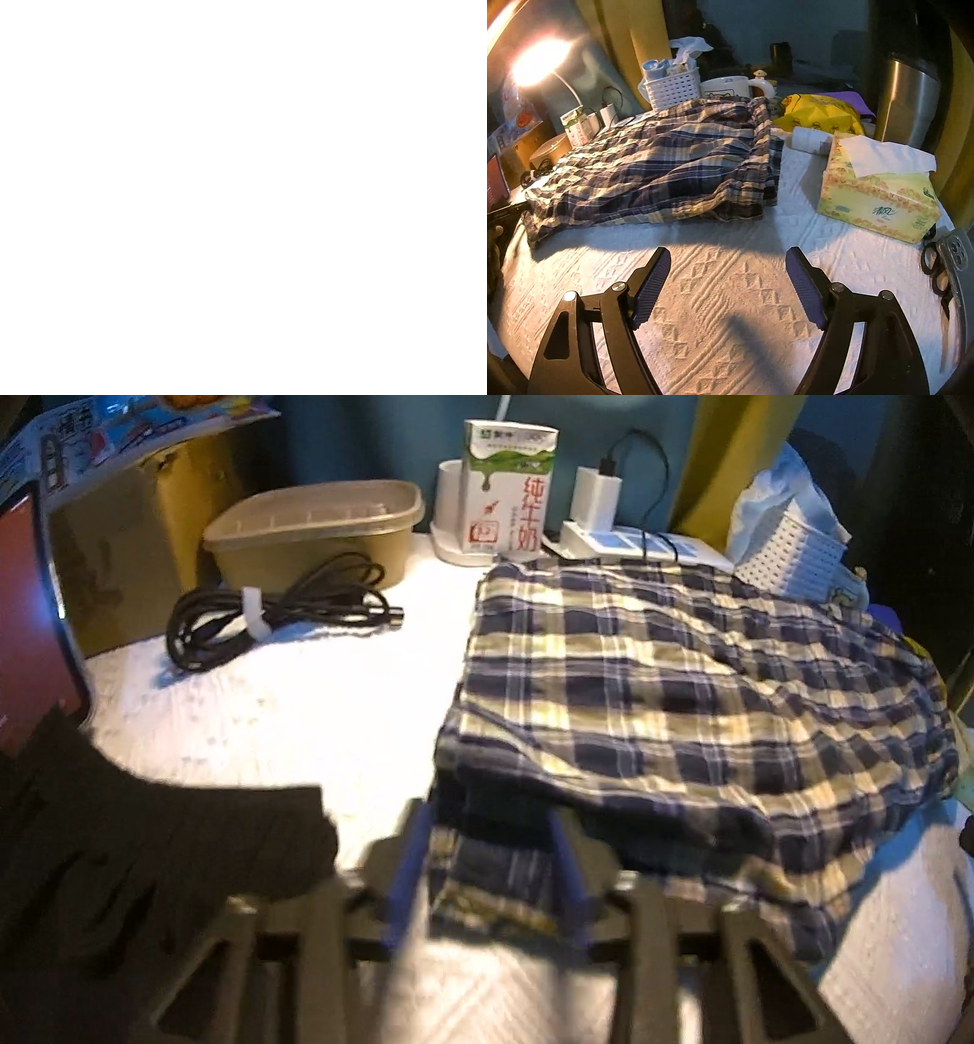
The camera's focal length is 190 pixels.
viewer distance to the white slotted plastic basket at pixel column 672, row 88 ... 29.5 cm
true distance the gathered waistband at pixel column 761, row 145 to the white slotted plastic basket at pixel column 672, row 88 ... 24.5 cm
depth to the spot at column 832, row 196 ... 13.4 cm
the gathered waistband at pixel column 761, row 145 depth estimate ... 16.3 cm
